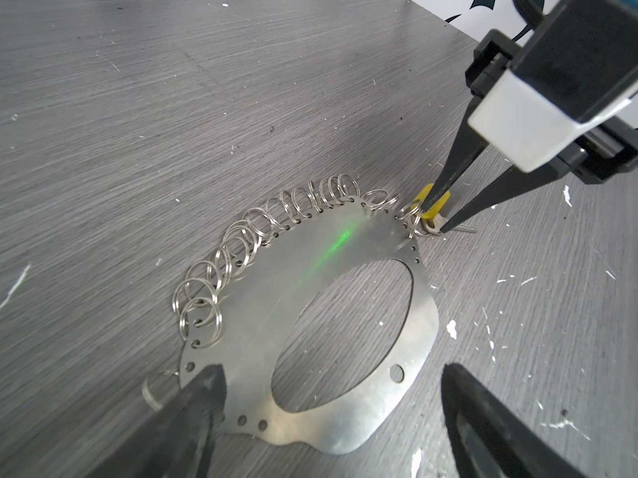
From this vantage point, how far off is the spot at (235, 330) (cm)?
approximately 14.8 centimeters

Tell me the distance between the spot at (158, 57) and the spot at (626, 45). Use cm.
approximately 31.8 centimeters

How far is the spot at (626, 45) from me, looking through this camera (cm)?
approximately 6.7 centimeters

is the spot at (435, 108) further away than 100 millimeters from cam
yes

